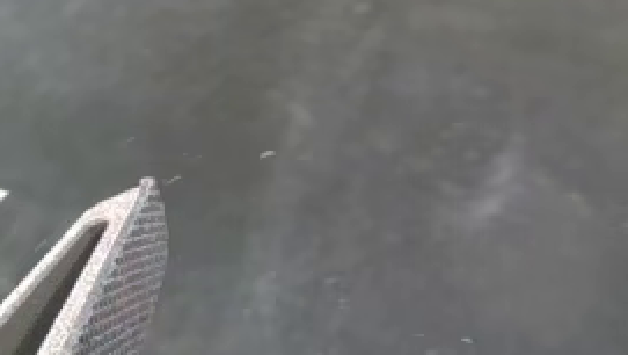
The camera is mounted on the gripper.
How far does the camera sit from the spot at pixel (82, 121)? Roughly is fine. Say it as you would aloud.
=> thirty-nine centimetres
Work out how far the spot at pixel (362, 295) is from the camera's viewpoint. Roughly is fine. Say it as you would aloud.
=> thirty-five centimetres
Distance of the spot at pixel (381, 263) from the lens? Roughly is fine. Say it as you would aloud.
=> thirty-six centimetres
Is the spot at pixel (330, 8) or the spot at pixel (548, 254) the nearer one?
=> the spot at pixel (548, 254)
